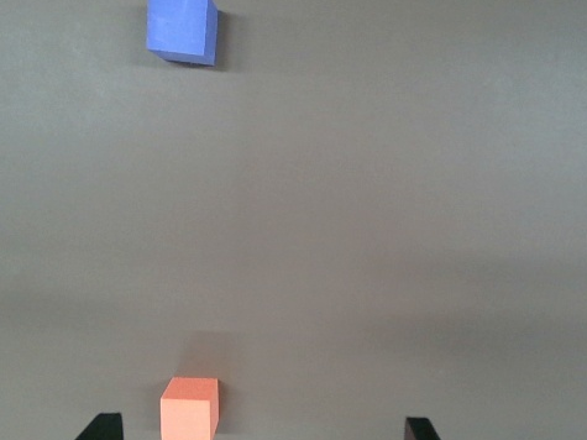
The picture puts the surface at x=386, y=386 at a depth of 61.6 centimeters.
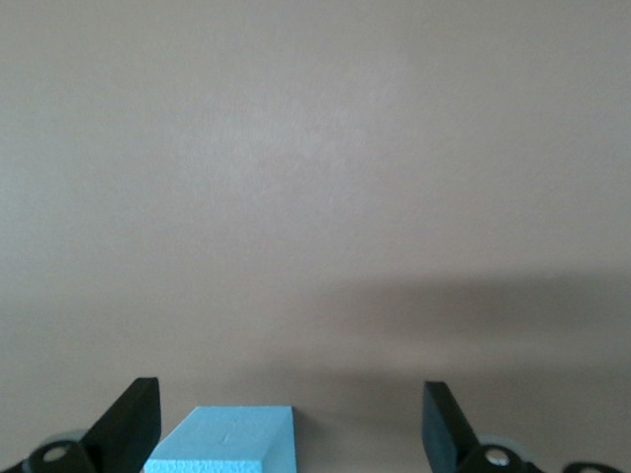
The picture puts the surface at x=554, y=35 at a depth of 22.8 centimeters.
